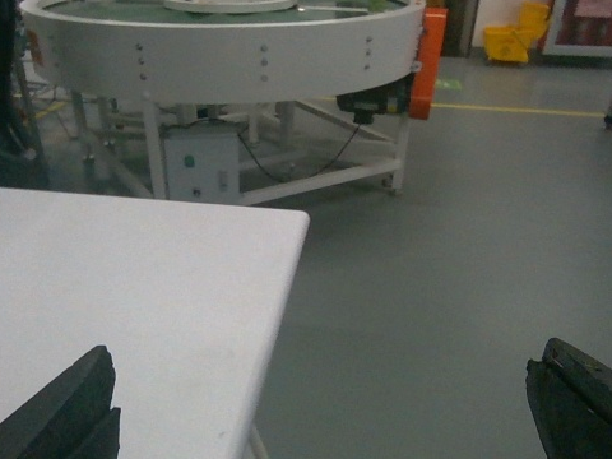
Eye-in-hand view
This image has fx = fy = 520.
Check whether pixel column 564, row 379 lies at a greater depth than the white table at column 93, row 288.
Answer:
no
How much distance separates the camera from pixel column 112, row 457? (Unit: centimetres)
Answer:
9.8 centimetres
What's nearer the camera in this picture, pixel column 221, row 413 or pixel column 142, row 255?
Answer:
pixel column 221, row 413
